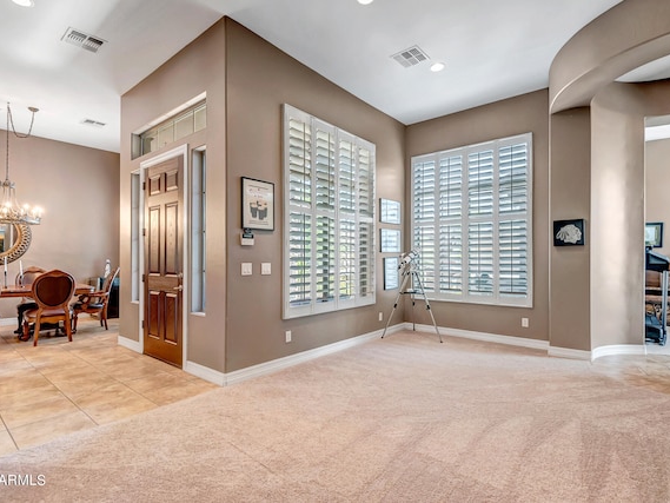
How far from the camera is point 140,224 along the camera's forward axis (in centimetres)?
482

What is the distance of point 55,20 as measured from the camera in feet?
11.7

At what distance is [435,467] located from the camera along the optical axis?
2150mm

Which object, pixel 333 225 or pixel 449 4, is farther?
pixel 333 225

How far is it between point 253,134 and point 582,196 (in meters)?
3.86

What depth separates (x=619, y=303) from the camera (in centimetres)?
469

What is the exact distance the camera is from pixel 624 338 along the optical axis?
186 inches

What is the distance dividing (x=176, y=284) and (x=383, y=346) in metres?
2.74

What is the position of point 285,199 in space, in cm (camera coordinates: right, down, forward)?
(-54, -57, 408)

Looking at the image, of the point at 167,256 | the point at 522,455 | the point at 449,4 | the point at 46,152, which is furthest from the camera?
the point at 46,152

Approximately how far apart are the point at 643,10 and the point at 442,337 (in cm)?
425

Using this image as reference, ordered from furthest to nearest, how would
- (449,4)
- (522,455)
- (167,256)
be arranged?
(167,256) > (449,4) > (522,455)

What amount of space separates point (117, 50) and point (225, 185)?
2.08 m

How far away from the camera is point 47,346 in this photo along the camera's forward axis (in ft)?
16.6

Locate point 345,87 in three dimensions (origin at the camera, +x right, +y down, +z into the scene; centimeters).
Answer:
(14, -219, 497)

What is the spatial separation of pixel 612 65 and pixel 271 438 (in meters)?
4.36

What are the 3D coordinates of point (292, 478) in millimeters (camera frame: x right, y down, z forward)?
(-233, 1249, 2042)

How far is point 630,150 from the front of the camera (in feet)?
15.5

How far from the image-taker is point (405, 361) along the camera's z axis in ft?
14.3

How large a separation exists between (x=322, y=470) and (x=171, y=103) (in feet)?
13.3

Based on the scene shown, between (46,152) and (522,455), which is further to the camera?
(46,152)

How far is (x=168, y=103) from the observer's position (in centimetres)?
428
